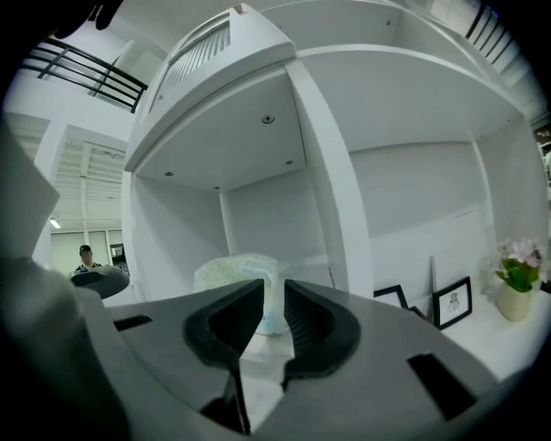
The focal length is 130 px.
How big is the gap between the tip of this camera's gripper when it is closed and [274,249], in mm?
220

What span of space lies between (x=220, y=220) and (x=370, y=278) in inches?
13.78

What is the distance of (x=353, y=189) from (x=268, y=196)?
0.887ft

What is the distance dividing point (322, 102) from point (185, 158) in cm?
18.9

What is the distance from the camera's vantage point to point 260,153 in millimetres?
203

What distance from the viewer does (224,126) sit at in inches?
4.92

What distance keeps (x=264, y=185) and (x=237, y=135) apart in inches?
7.26

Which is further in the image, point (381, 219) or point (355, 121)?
point (381, 219)

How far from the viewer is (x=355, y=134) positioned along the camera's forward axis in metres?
0.201

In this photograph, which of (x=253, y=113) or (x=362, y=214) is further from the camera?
(x=253, y=113)

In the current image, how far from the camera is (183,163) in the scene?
16.8cm

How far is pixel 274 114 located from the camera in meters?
0.124

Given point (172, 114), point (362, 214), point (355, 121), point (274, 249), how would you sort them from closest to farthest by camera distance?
1. point (362, 214)
2. point (172, 114)
3. point (355, 121)
4. point (274, 249)

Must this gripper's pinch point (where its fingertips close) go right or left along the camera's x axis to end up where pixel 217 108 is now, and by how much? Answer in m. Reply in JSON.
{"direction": "left", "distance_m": 0.051}

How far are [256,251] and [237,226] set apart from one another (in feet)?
0.297

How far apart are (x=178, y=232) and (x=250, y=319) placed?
21.9cm

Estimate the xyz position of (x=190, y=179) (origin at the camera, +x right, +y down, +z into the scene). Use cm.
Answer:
(-16.7, -7.5, 22.4)

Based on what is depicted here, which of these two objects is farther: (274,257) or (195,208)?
(274,257)

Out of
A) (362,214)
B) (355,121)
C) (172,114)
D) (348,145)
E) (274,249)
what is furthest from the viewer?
(274,249)

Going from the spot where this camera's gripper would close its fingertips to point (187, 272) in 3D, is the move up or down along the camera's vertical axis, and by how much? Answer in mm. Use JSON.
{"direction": "down", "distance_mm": 53}

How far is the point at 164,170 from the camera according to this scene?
16.6 cm

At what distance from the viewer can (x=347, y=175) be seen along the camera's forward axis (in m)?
0.068

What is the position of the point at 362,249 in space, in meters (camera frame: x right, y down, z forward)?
(0.050, 0.018, 0.066)

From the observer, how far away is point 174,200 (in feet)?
0.707

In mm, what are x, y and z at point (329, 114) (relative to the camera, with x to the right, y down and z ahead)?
(35, -68, 69)

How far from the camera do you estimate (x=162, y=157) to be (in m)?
0.136

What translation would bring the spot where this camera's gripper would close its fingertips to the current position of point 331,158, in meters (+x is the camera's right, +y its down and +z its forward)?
(0.040, -0.088, -0.037)
